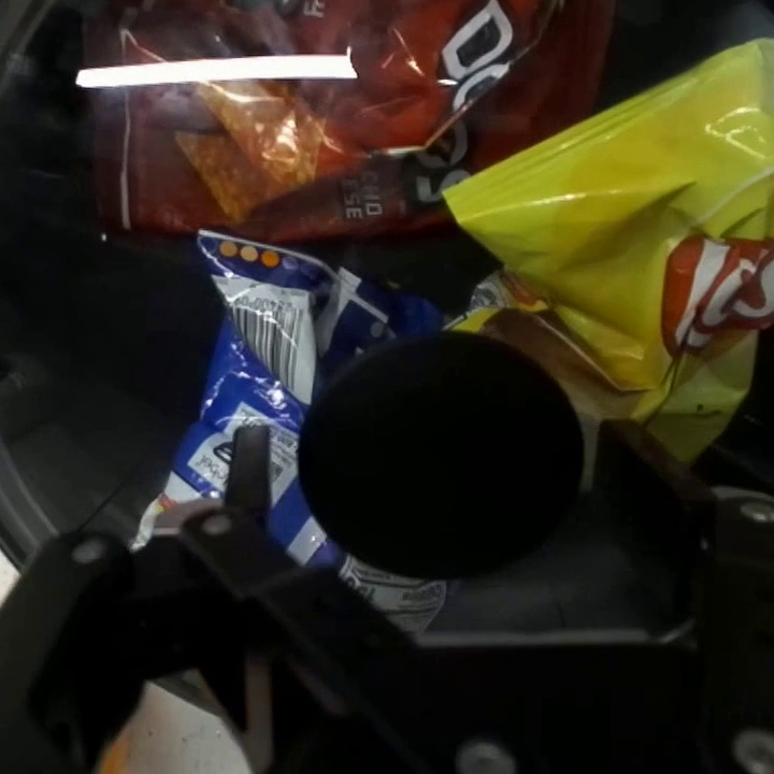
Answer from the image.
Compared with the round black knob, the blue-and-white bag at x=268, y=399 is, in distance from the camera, farther.
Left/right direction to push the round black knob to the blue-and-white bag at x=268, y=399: left.
